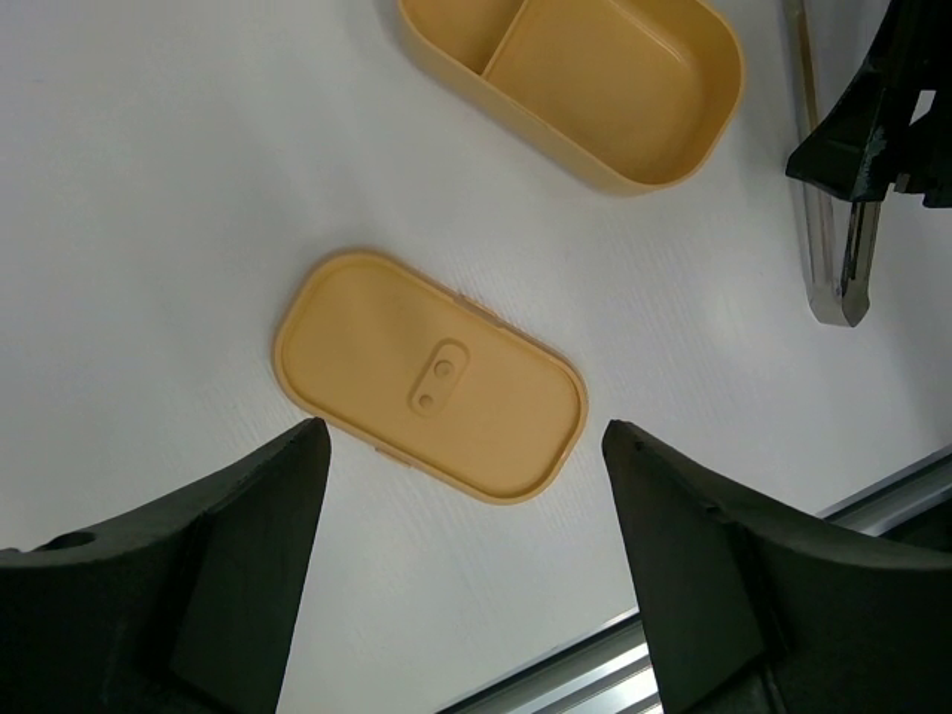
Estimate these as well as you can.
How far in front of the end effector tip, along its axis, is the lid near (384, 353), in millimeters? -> About 136mm
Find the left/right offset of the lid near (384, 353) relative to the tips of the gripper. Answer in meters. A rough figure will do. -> 0.05m left
